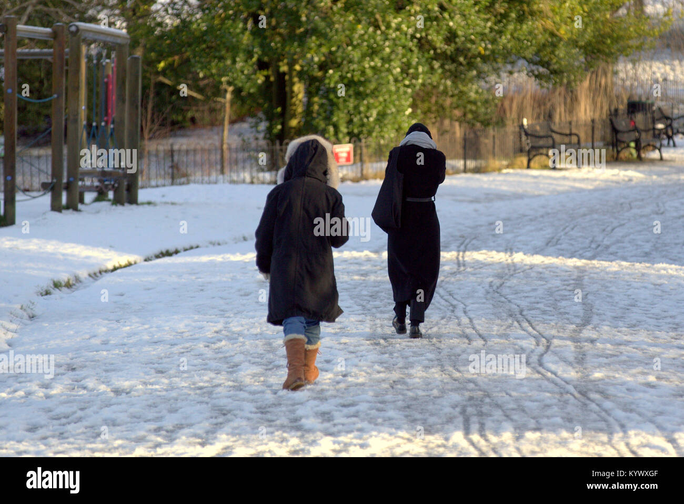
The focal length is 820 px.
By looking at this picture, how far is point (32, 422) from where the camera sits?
189 inches

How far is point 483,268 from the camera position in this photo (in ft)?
33.2

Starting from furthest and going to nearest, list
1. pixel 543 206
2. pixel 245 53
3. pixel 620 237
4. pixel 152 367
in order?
1. pixel 245 53
2. pixel 543 206
3. pixel 620 237
4. pixel 152 367

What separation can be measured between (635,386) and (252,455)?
265 cm

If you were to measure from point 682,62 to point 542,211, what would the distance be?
126 ft

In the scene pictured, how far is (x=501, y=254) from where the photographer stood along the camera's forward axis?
11133mm

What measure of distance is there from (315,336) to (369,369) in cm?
59

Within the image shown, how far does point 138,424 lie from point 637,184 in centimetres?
1725

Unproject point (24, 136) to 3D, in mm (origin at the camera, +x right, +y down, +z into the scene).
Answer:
(-13236, -4811, 34375)

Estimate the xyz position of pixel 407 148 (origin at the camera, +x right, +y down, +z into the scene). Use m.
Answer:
(0.55, -0.87, 6.89)

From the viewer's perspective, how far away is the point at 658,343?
6.54 metres

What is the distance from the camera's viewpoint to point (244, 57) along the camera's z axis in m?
19.4

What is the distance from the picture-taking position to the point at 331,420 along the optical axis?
4.79 meters

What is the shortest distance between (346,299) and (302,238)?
3.10 m

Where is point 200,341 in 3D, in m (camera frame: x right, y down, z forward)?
(-1.17, 0.73, 6.80)

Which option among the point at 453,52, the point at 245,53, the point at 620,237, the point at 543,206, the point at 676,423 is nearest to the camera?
the point at 676,423

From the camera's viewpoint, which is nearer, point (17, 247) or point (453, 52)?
point (17, 247)

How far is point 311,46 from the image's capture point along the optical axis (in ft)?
61.0

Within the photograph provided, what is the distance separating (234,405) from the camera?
5098 millimetres

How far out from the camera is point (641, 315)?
24.8 ft

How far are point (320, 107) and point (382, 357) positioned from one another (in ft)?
50.6

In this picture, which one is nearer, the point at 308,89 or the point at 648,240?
the point at 648,240
